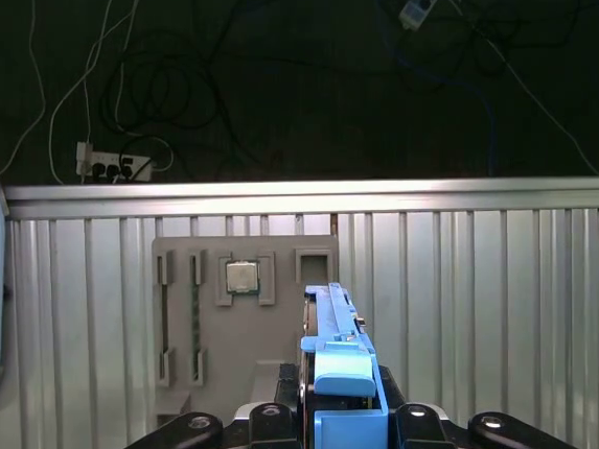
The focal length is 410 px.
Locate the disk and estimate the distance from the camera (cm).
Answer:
(335, 347), 13.1 cm

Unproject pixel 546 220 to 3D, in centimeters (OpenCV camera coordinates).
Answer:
(29.1, -0.4, 47.5)

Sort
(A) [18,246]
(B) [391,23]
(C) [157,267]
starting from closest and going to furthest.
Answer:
(C) [157,267] → (A) [18,246] → (B) [391,23]

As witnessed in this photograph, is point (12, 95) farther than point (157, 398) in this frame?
Yes

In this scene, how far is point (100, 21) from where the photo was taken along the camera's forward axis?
1.29 meters

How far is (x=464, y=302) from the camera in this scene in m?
0.48

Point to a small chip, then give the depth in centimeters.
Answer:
[242, 277], 45.4 centimeters

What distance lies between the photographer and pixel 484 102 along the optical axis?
4.252ft

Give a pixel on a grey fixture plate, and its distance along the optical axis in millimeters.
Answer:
[189,322], 457 millimeters

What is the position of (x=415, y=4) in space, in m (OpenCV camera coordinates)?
(0.366, -0.693, 1.275)

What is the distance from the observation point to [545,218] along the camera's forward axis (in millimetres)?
475

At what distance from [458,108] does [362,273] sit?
1023 mm

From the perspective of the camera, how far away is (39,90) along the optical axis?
51.15 inches

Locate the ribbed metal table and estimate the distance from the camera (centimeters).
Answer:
(481, 311), 47.8 centimeters

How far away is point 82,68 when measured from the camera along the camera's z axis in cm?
129.7

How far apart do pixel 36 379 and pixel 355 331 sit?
479 mm

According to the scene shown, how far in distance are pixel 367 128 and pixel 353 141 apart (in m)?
0.06

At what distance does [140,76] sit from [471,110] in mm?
1051

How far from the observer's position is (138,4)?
1.29 m

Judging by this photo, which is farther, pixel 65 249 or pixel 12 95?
pixel 12 95

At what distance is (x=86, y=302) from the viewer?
1.559 ft
